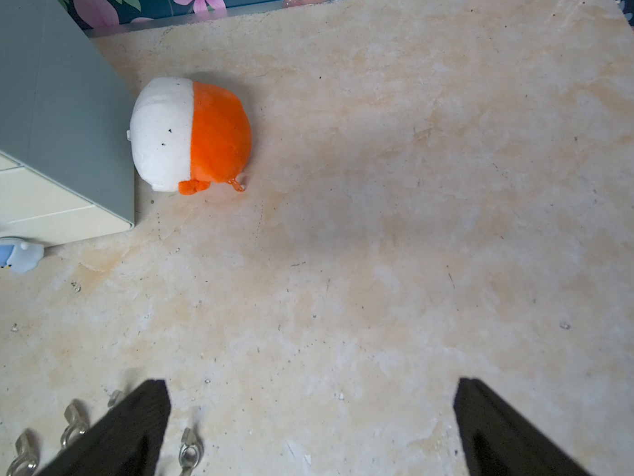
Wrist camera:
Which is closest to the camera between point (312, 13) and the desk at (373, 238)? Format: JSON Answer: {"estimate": "desk at (373, 238)"}
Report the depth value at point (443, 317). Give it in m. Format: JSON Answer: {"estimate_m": 0.248}
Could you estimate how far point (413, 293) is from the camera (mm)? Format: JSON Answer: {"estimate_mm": 253}
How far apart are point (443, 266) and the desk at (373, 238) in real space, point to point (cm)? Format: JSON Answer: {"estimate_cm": 5.9}
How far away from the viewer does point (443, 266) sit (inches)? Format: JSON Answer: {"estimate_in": 10.2}
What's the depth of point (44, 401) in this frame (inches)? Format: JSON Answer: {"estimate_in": 9.0}
